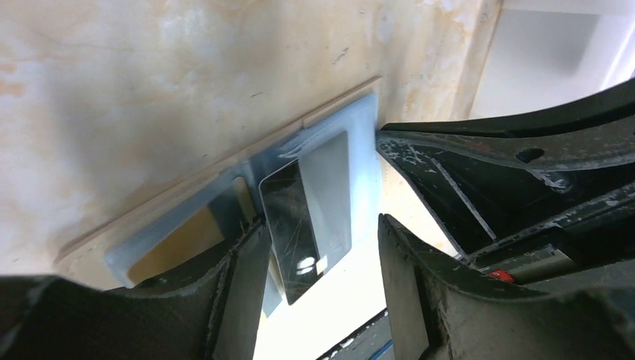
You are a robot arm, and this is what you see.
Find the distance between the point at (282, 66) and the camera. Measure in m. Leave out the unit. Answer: 0.128
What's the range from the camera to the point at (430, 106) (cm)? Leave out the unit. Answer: 22.3
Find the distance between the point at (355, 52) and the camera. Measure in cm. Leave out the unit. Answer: 15.2
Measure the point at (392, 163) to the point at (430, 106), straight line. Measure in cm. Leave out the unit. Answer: 6.8
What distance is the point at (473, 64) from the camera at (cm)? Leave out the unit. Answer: 24.1
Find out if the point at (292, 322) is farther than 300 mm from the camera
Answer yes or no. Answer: no
